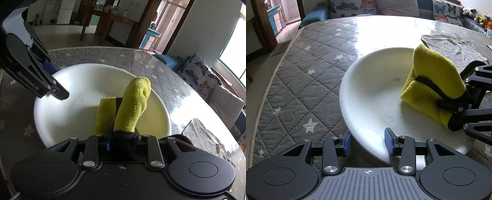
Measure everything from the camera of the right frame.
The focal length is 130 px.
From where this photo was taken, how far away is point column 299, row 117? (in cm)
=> 20.1cm.
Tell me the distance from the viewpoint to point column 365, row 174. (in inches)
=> 2.4in.
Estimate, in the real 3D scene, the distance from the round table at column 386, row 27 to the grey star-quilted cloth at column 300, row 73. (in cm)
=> 34.1cm.
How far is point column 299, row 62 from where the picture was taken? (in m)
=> 0.297m.
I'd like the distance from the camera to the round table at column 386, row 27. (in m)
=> 0.420m.
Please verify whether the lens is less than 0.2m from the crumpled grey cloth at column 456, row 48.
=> No.
